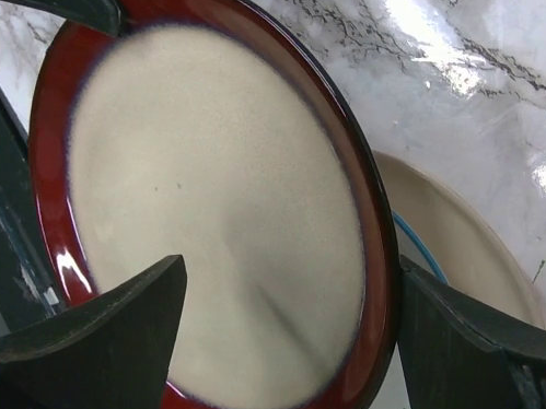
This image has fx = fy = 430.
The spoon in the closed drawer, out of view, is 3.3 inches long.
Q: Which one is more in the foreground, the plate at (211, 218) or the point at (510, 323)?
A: The point at (510, 323).
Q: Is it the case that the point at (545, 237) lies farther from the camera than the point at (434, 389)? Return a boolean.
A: True
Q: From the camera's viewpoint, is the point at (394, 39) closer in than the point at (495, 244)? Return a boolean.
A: False
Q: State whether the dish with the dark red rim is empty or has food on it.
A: Empty
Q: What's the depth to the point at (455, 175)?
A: Roughly 22.7 centimeters.
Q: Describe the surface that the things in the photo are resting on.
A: White marble-look surface with grey veins
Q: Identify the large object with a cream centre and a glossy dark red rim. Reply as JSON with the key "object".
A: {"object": "plate"}
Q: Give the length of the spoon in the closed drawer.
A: 3.3 inches
